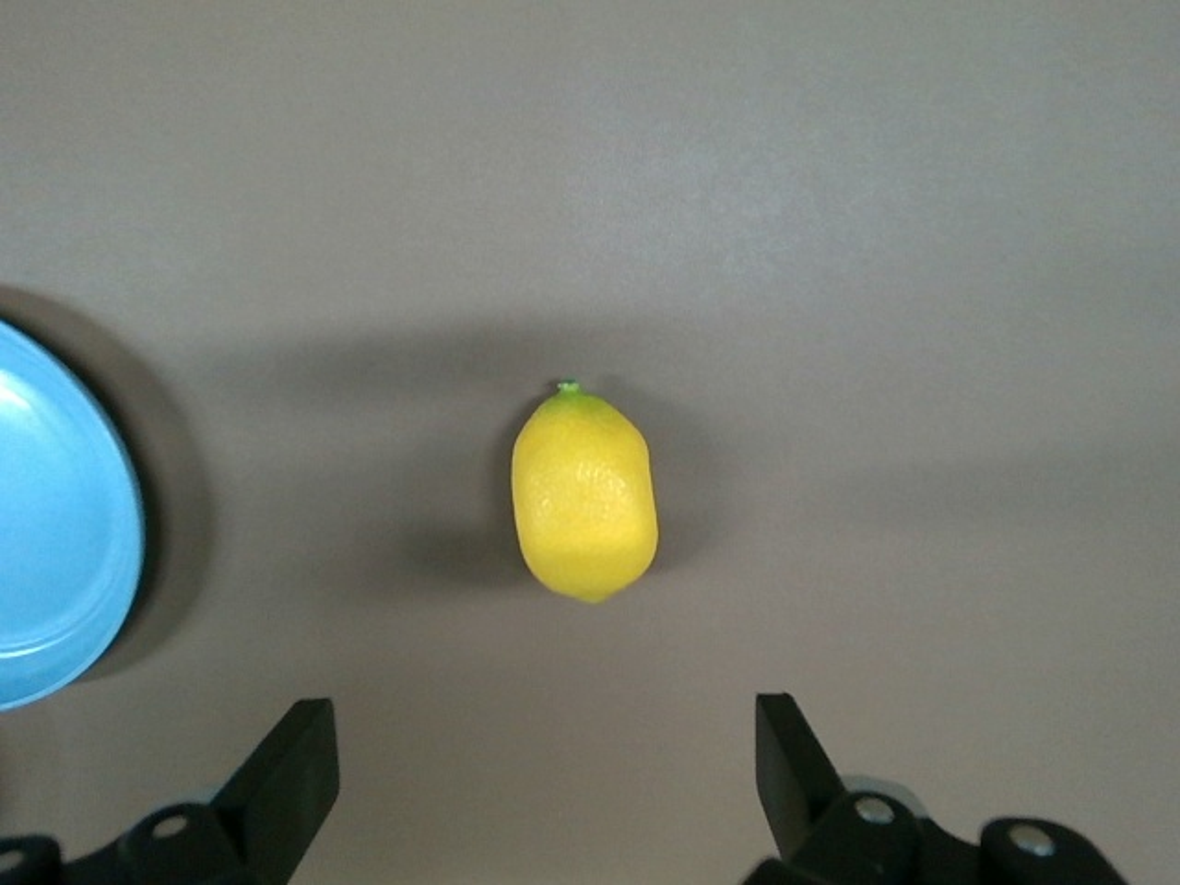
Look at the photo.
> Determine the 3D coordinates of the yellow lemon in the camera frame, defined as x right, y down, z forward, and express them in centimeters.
(-0.3, 1.9, 27.2)
